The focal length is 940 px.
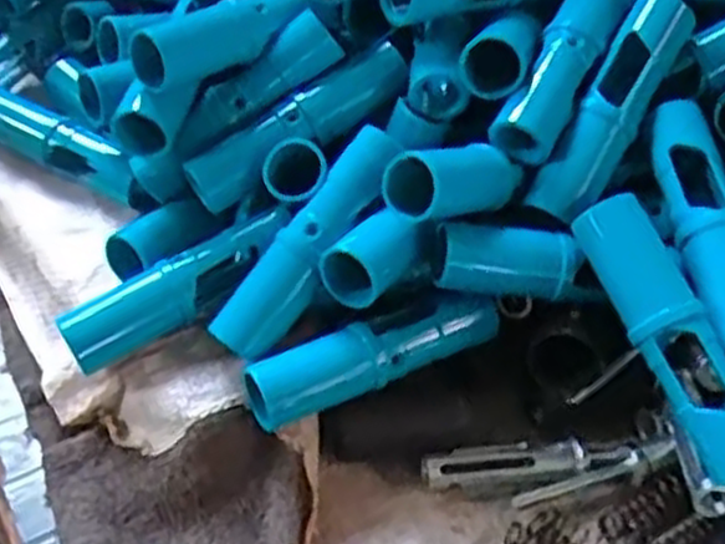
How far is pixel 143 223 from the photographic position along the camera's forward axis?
1.497ft

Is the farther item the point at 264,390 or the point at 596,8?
the point at 596,8

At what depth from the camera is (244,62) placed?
0.460m

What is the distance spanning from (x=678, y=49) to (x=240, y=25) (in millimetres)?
207

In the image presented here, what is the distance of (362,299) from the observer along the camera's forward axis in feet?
1.350

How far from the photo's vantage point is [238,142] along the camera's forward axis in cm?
44.8

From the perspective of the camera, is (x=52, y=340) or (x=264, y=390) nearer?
(x=264, y=390)

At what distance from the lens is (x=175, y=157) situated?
451 mm

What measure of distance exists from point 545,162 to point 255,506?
203 mm

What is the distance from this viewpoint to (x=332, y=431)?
16.82 inches

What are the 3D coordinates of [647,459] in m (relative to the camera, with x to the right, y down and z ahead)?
(0.127, 0.084, 0.431)

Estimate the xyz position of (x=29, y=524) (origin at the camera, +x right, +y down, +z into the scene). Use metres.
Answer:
(-0.149, 0.113, 0.416)

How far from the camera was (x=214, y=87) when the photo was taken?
1.500 feet

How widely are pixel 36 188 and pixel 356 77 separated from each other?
196 mm

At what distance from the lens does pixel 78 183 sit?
516mm

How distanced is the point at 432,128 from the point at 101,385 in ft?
0.655

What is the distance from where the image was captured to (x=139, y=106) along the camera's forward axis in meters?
0.432

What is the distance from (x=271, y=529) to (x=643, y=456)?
17.0 cm

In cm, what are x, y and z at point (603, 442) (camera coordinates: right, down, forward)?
(11.6, 8.2, 46.0)

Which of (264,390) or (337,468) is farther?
(337,468)

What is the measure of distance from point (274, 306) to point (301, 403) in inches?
1.79
